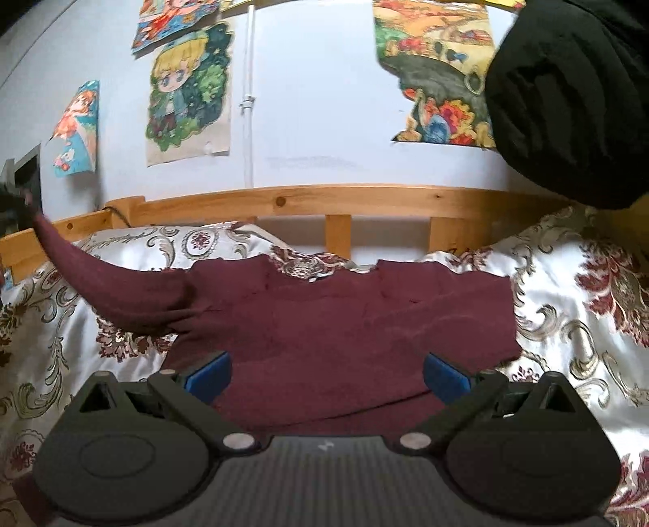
Query: Find how much deeper the bed seen at (568, 316) is than the spot at pixel (112, 489) in this image. [centimetres]
Result: about 23.5 cm
Query: What distance is the wooden headboard seen at (316, 201) from the camera at (centimetres)?
Result: about 53.9 cm
Query: quick q: the spot at pixel (324, 270) farther from cam than the sleeve seen at (110, 284)? Answer yes or no.
Result: yes
Query: Tell me the distance from the viewpoint to the maroon sweater seen at (345, 320). [centimetres]
Result: about 35.5 cm
Query: Is it the spot at pixel (136, 134) or the spot at pixel (561, 360) that's farther from the camera?
Result: the spot at pixel (136, 134)
Query: Between the spot at pixel (381, 438) and the spot at pixel (309, 411), which is at greater depth?
Result: the spot at pixel (309, 411)
Query: Estimate the distance that separates the spot at pixel (324, 270) and the maroon sweater seen at (345, 320). [centimetres]
Result: about 18.1 cm
